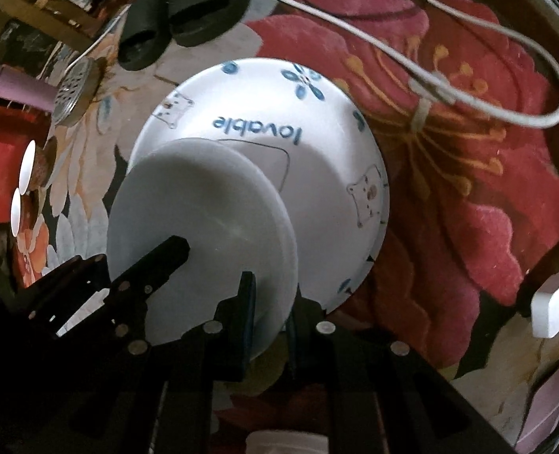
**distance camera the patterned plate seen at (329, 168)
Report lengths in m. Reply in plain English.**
Roughly 0.158 m from the viewpoint.

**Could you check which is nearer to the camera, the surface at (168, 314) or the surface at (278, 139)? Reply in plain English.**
Should be the surface at (168, 314).

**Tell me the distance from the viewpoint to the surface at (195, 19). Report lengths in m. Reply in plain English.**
Maybe 0.203 m.

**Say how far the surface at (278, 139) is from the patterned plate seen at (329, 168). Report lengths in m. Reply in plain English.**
Estimated: 0.042 m.

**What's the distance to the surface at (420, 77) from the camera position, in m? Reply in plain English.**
It's roughly 0.165 m from the lens.

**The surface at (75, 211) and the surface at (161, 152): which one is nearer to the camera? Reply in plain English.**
That's the surface at (161, 152).

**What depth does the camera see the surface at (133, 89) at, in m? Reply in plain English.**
Its depth is about 0.249 m.

